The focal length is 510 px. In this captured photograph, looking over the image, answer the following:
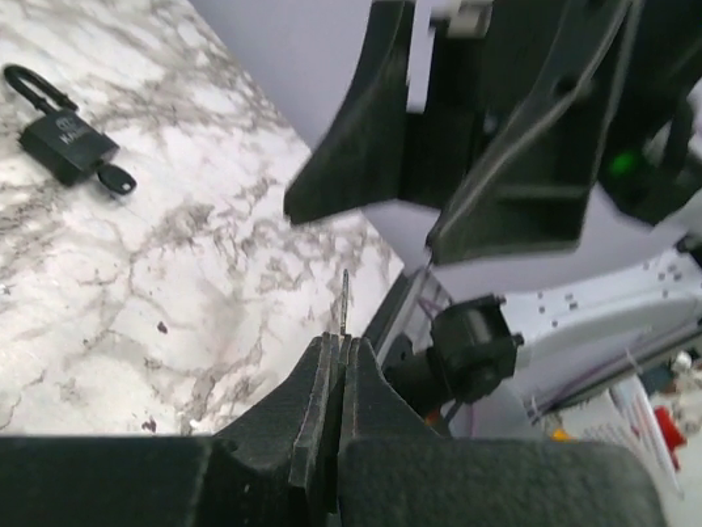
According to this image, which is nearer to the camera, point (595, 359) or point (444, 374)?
point (444, 374)

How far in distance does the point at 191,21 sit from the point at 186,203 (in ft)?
1.233

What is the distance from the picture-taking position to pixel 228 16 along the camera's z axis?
0.787 m

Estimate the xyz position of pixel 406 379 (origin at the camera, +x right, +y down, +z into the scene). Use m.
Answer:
(0.058, 0.121, 0.528)

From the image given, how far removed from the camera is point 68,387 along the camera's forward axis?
12.12 inches

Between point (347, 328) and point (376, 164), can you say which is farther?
point (347, 328)

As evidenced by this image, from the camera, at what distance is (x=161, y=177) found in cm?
48.6

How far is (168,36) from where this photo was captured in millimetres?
657

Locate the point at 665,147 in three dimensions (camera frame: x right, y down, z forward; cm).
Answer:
(18.5, -6.8, 29.7)

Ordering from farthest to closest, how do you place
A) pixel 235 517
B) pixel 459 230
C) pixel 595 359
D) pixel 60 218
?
pixel 595 359 > pixel 60 218 > pixel 459 230 > pixel 235 517

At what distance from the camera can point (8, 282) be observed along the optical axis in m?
0.319

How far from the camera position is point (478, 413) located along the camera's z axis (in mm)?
689

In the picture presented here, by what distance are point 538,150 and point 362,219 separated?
1.947 ft

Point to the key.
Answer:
(345,304)

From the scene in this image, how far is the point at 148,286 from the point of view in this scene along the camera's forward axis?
0.400 meters

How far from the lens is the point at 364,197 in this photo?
0.252 m

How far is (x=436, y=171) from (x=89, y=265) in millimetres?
262

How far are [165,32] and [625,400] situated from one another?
3.519 feet
